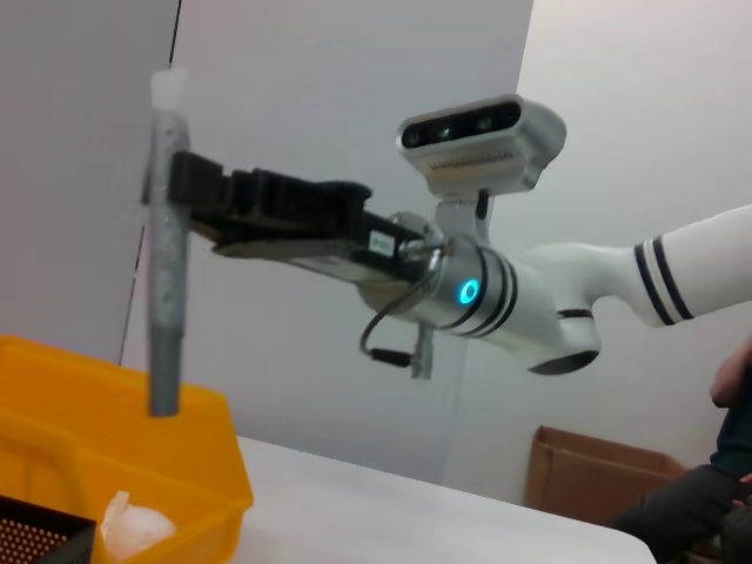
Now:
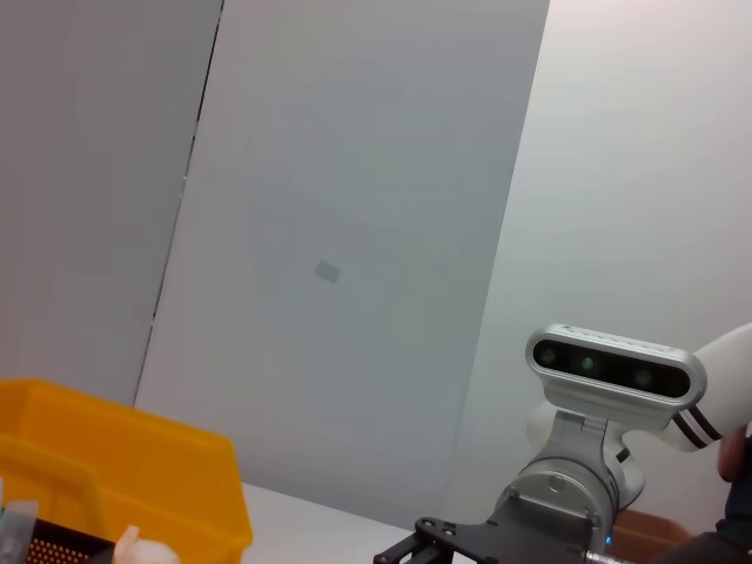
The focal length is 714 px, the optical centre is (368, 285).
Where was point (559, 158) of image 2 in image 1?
[551, 92]
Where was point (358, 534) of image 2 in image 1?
[363, 486]
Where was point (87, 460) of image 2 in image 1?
[69, 422]
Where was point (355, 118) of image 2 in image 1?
[342, 45]
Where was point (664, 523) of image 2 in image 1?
[658, 457]
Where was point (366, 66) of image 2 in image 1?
out of view
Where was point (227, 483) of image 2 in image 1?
[223, 442]
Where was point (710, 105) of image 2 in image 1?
[704, 32]
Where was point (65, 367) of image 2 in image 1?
[42, 324]
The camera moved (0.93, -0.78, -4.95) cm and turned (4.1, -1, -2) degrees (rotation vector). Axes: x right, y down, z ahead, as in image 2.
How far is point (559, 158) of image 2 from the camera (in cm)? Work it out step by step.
Same point in image 1: (551, 92)
Lens distortion: small
With the camera's turn undone = (551, 92) rotated by (-4.1, 1, 2) degrees = (567, 152)
Shift in x = 567 - 559 = 8 px, too small to triangulate
Estimated depth ~ 254.0 cm
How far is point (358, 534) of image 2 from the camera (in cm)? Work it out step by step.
Same point in image 1: (363, 486)
Lens distortion: small
With the camera's turn undone = (363, 486) rotated by (-4.1, 1, 2) degrees = (367, 542)
Shift in x = 367 - 358 = 9 px, too small to triangulate
Estimated depth ~ 75.1 cm
